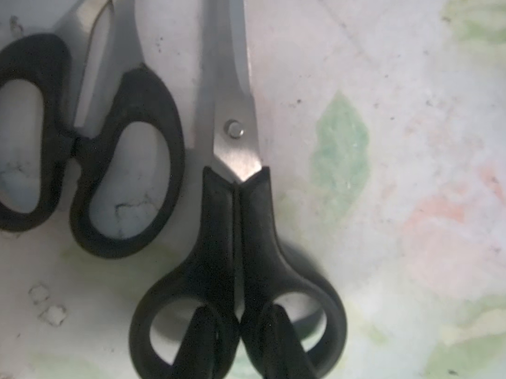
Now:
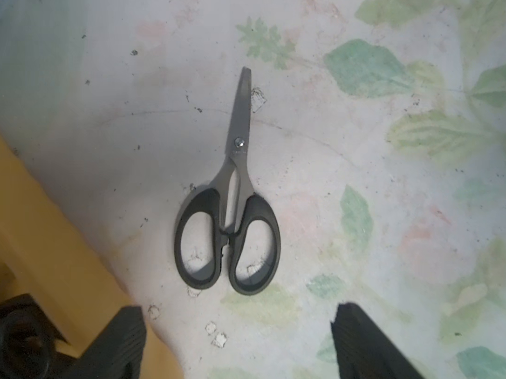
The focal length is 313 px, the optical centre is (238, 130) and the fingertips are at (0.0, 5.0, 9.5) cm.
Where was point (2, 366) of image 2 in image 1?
out of view
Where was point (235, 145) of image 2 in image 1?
out of view
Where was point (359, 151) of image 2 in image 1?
[382, 26]
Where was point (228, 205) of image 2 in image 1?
[87, 80]
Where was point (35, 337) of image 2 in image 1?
out of view
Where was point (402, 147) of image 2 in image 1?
[470, 40]
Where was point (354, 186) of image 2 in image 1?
[353, 99]
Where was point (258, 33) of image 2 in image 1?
out of view
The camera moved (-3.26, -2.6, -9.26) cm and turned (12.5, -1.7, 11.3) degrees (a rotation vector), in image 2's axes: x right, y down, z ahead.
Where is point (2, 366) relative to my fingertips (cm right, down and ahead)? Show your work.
Same point in image 1: out of view, so can't triangulate
Estimated depth ≈ 15.0 cm
Right of the camera ≈ -11.4 cm
Down from the camera ≈ 10.6 cm
From the fingertips = (right, down, depth) − fingertips = (-11.4, 10.6, 15.0) − (0.0, 5.0, 9.5) = (-11.4, 5.6, 5.5) cm
Between the fingers? no
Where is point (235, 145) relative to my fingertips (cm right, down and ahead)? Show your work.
Same point in image 1: out of view, so can't triangulate
Estimated depth ≈ 17.8 cm
Right of the camera = (x − centre x) × depth ÷ focal length = (235 − 238) × 17.8 ÷ 313 = -0.2 cm
Down from the camera = (y − centre y) × depth ÷ focal length = (145 − 130) × 17.8 ÷ 313 = 0.9 cm
From the fingertips = (right, down, depth) − fingertips = (-0.2, 0.9, 17.8) − (0.0, 5.0, 9.5) = (-0.2, -4.1, 8.3) cm
Between the fingers? no
